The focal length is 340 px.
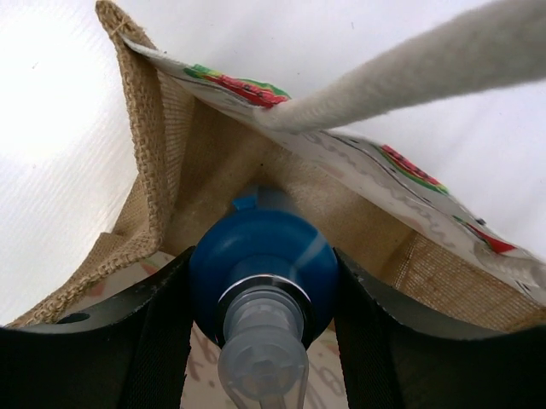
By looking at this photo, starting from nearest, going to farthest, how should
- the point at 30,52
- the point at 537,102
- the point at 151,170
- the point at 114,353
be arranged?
1. the point at 114,353
2. the point at 151,170
3. the point at 30,52
4. the point at 537,102

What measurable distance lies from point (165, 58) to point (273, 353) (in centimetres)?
8.0

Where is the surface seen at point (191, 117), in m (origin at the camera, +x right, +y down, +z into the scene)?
(-0.056, -0.062, 0.230)

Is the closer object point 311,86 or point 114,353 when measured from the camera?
point 114,353

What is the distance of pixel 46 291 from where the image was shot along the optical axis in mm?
245

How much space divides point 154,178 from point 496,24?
87 mm

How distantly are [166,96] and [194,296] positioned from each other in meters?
0.07

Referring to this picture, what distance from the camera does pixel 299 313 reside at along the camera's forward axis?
95 mm

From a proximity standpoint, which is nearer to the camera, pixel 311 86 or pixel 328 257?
pixel 328 257

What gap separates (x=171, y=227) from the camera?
24.9 cm

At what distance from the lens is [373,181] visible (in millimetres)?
184

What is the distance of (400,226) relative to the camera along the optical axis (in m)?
0.27

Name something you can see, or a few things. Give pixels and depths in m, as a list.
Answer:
- blue-capped pump bottle (264, 270): 0.095 m

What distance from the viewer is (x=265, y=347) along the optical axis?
7.6 centimetres

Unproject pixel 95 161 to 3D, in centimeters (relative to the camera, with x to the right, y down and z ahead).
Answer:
(-12.5, -3.2, 23.4)

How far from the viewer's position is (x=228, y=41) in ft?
0.76

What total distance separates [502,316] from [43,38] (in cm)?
31.3

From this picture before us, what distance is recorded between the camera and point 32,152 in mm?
227
